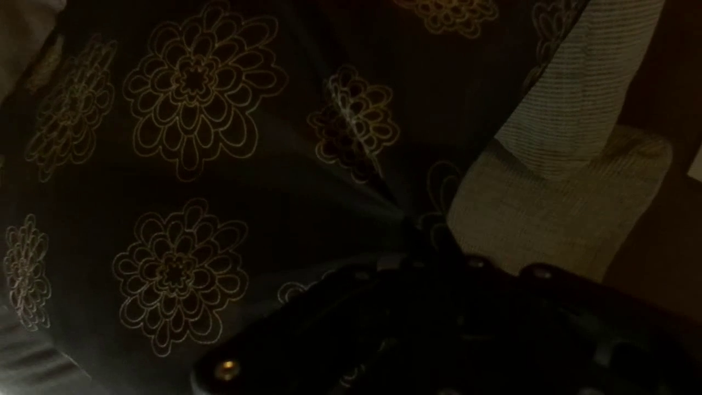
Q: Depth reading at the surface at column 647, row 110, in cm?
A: 68.1
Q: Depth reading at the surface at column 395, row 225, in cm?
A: 15.0
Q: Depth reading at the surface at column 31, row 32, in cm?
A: 48.0
